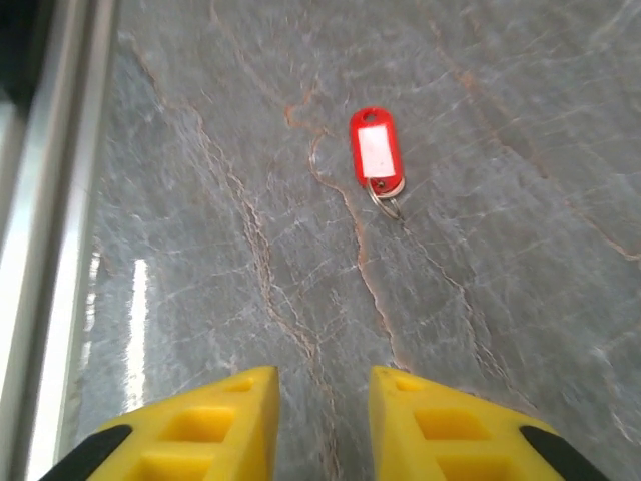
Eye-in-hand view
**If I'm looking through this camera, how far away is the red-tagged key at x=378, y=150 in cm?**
I'd say 18.4 cm.

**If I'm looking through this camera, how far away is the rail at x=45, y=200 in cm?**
I'd say 16.7 cm.

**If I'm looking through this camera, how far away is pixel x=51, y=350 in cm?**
I'd say 14.4 cm.

